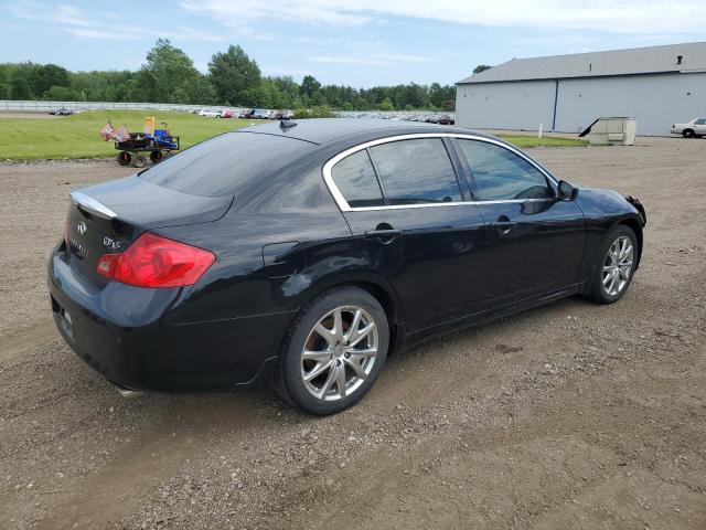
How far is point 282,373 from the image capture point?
3.17 m

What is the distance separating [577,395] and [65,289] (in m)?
3.14

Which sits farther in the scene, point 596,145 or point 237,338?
point 596,145

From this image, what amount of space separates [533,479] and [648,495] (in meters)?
0.53

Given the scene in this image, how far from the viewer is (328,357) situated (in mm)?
3338

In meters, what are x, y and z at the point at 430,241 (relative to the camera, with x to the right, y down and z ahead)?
(0.49, -0.15, 3.68)

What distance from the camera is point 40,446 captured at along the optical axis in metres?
3.11

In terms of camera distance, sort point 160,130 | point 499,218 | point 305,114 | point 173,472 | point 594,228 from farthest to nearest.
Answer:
point 305,114
point 160,130
point 594,228
point 499,218
point 173,472

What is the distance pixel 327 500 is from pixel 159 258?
1.39 m

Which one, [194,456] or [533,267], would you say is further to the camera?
[533,267]

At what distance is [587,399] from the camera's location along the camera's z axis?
3715mm

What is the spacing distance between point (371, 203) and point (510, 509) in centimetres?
180

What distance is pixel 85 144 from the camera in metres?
24.2

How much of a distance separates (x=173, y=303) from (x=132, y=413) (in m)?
1.08

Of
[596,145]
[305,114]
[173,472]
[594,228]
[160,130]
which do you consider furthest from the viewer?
[305,114]

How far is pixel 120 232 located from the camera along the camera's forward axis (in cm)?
293

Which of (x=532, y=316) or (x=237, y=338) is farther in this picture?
(x=532, y=316)

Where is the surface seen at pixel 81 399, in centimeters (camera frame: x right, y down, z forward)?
(-166, 82, 358)

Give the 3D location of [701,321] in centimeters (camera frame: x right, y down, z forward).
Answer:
(299, 49, 504)

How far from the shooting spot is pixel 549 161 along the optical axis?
20250mm

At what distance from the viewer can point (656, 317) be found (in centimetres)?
512

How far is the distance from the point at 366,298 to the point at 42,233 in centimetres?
609

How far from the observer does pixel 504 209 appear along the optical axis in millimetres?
4176
